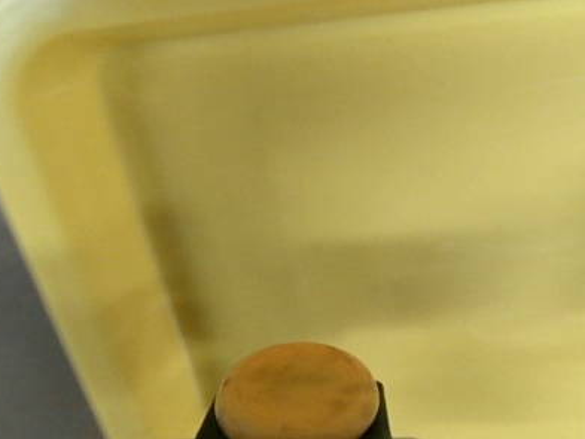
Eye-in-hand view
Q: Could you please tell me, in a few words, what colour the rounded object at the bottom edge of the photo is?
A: Orange, with darker smudges
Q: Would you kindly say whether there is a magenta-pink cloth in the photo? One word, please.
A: No
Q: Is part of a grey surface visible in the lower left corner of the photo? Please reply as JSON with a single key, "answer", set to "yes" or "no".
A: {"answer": "yes"}
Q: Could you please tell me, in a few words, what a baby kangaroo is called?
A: A joey
Q: How far is pixel (480,360) from the spot at (296,399) (inches)?
A: About 4.0 inches.
Q: Distance from the yellow tray at (305,216) to pixel (500,289) (inches)?
A: The distance is about 2.8 inches.
